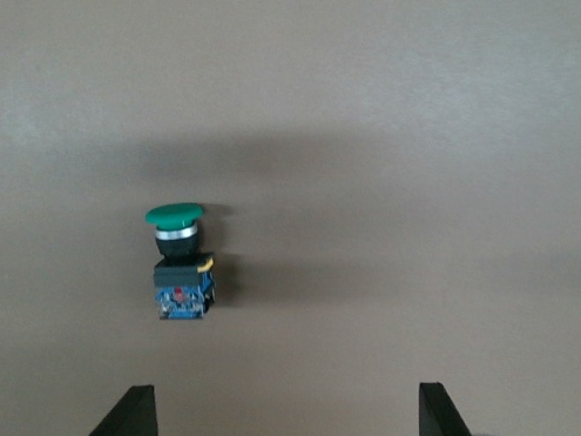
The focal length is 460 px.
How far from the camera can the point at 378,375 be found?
34.2 centimetres

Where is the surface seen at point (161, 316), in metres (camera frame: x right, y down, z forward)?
(-0.092, 0.071, 0.329)

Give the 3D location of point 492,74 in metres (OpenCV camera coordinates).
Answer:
(0.131, -0.093, 0.288)

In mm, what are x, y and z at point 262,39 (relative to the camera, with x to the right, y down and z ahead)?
(-18, -119, 305)

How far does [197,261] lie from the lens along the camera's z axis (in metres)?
0.325

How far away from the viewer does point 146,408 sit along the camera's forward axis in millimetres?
143

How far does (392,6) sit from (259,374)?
28.1 centimetres

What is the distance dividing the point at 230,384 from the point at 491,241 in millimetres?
227

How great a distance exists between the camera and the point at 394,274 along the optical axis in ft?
1.063

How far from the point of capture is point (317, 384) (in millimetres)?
350

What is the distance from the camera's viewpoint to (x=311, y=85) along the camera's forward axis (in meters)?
0.306

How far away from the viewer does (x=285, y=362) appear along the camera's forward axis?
1.150 ft

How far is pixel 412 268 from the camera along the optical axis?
0.321 meters

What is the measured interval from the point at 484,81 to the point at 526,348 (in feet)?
0.633

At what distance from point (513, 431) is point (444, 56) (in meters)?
0.282

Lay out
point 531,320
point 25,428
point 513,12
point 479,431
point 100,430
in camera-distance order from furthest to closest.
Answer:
point 25,428 → point 479,431 → point 531,320 → point 513,12 → point 100,430

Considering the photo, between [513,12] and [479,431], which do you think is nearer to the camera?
[513,12]

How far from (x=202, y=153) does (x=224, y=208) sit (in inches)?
1.66

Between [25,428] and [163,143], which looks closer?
[163,143]

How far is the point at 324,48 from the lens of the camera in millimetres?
300

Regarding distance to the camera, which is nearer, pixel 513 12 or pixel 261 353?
pixel 513 12

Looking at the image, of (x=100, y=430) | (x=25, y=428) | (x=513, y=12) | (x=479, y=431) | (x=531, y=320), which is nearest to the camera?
(x=100, y=430)

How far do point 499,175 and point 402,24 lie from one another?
0.390 feet
